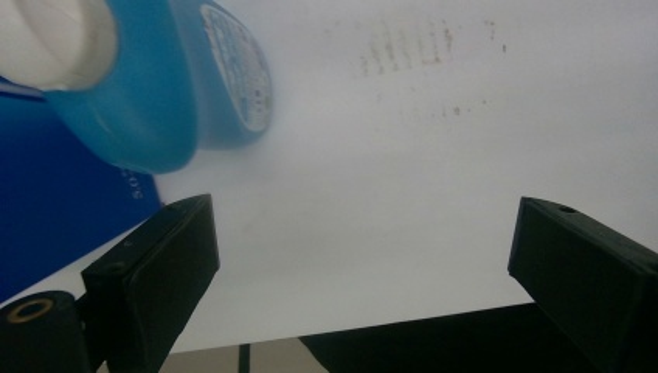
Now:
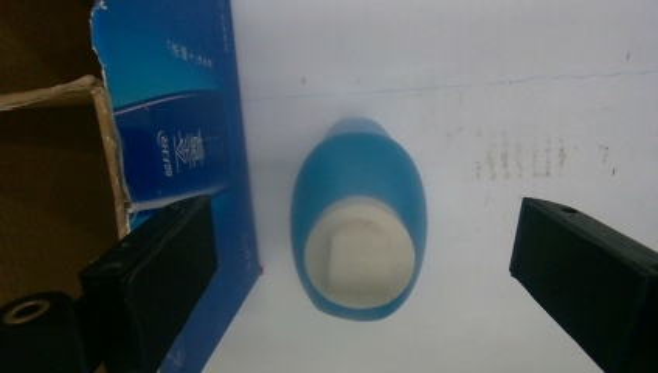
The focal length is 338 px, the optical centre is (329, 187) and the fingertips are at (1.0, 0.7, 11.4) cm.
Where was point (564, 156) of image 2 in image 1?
[450, 37]
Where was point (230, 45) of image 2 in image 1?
out of view
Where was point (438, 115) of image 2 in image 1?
[312, 12]
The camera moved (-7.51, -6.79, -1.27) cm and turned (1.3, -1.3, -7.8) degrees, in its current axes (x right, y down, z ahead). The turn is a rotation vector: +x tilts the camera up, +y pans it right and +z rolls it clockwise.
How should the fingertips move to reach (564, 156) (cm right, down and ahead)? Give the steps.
In image 1: (450, 37)
Lens distortion: small
With the camera's turn undone = (450, 37) rotated by (-1.3, 1.3, 7.8) degrees = (476, 63)
Shift in y = 63 - 156 = -93 px
Pixels from centre = 63 - 187 = -124 px
Depth = (focal length · move down - pixels from centre · move ahead) / shift = (338 · (-6.79) - (-124) · (-1.27)) / (-93) = (-2295.02 - 157.48) / (-93) = -2452.5 / (-93) = 26.4 cm
Right of the camera ≈ 18.5 cm
Down from the camera ≈ -2.4 cm
From the fingertips = (right, down, depth) - fingertips = (18.5, -2.4, 26.4) - (1.0, 0.7, 11.4) = (17.5, -3.1, 15.0) cm
Would closing now pinch that exact spot? no
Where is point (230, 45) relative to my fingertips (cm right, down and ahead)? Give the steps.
In image 1: out of view, so can't triangulate
Depth by eye ≈ 23.9 cm
Right of the camera = (x - centre x) · depth / focal length = (230 - 329) · 23.9 / 338 = -7.0 cm
Down from the camera = (y - centre y) · depth / focal length = (45 - 187) · 23.9 / 338 = -10.0 cm
From the fingertips = (right, down, depth) - fingertips = (-7.0, -10.0, 23.9) - (1.0, 0.7, 11.4) = (-8.0, -10.7, 12.5) cm
Would closing now pinch that exact spot? no
